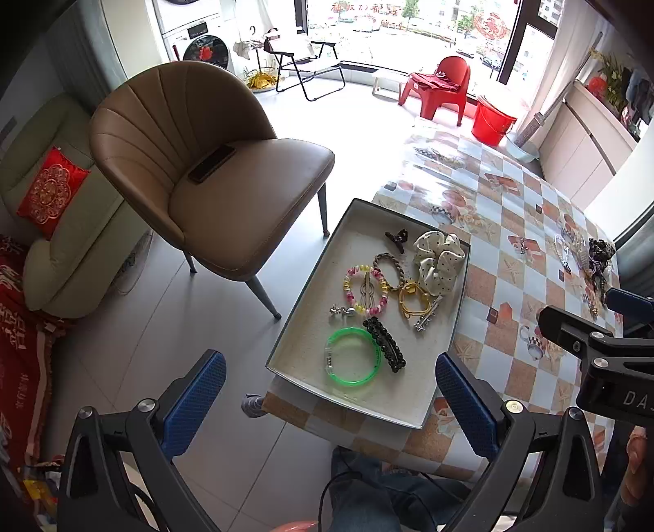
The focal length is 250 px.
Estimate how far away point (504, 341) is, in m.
0.33
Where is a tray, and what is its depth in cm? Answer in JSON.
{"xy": [400, 397], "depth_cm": 30.2}
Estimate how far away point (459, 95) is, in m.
1.24
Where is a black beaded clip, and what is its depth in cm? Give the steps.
Pixel: (373, 325)
Edges: (369, 318), (401, 368)
Apparent size = sqrt((401 - 369)^2 + (368 - 318)^2) = 59 px
Real size ≈ 8.0 cm
Distance from the camera = focal length * real size / apparent size = 250 * 8.0 / 59 = 33.9 cm
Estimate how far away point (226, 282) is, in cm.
99.6
